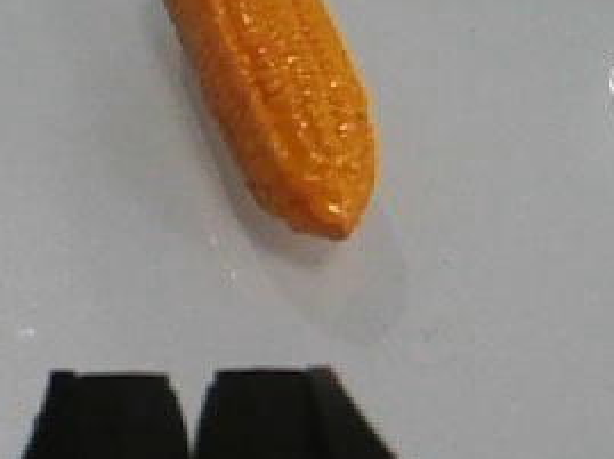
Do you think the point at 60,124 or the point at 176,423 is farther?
the point at 60,124

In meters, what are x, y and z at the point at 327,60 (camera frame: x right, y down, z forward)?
(0.006, -0.046, 0.307)

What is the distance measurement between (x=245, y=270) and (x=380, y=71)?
98 mm

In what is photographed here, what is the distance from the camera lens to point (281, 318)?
0.291 meters

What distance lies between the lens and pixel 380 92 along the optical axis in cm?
35.7

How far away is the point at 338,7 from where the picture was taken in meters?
0.387

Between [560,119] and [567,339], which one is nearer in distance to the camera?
[567,339]

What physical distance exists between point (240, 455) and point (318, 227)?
0.189 meters

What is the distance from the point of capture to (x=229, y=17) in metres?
0.314

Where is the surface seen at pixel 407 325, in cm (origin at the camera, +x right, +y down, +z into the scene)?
(2.5, 2.4, 29.4)

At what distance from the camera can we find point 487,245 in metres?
0.318

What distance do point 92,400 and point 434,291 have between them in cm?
20.6

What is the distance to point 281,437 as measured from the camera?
103 millimetres

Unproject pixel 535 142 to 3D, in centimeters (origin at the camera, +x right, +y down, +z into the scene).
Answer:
(6.8, -2.7, 34.9)

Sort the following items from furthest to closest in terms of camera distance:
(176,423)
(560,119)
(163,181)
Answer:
(560,119), (163,181), (176,423)

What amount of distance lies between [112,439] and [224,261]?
0.202m

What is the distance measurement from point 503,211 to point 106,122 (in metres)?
0.118

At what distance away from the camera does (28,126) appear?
1.072 ft

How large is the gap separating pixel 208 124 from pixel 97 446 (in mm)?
245

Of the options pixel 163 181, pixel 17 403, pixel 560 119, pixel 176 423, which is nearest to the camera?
pixel 176 423

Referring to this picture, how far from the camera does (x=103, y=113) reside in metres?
0.335

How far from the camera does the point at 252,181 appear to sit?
0.981 feet
